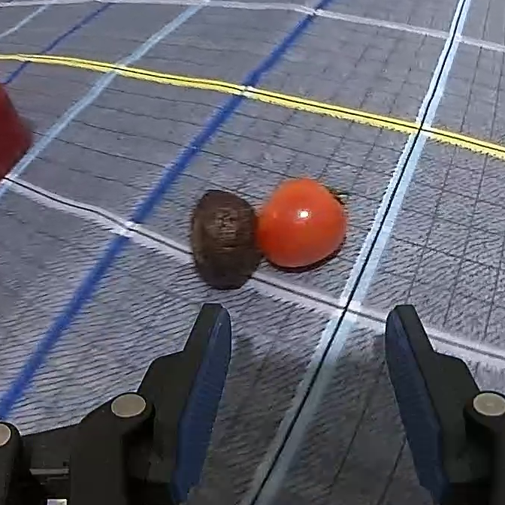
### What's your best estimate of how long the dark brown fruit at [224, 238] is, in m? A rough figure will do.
0.04 meters

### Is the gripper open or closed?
The gripper is open, with a wide gap between its two fingers.

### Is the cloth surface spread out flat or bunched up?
The cloth is spread out flat.

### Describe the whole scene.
A shiny red tomato and a dark brown, rough-looking roundish item sit touching each other on a grey checked cloth with blue, white and yellow stripes. Two dark gripper fingers reach in from the bottom of the view. Part of another red object shows at the left edge.

